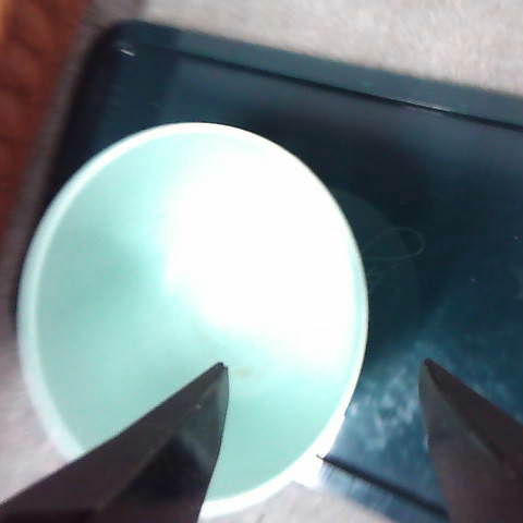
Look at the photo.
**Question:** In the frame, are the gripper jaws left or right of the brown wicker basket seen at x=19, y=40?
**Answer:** Right

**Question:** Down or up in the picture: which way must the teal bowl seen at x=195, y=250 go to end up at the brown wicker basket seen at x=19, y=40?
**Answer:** Up

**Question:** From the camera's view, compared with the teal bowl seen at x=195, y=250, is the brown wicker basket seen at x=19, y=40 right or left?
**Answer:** Left

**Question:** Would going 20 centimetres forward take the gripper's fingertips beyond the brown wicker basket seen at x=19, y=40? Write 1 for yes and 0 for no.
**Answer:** 1

